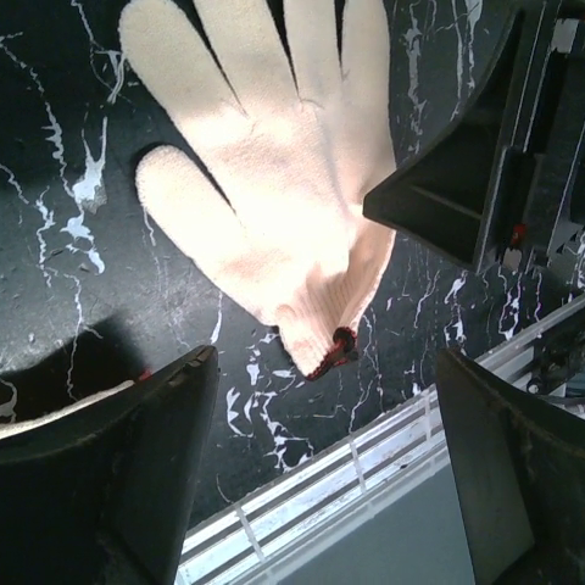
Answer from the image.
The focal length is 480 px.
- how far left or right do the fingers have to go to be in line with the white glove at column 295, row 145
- 1.6 cm left
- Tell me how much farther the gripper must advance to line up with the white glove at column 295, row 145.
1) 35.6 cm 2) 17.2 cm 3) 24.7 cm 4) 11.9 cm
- 4)
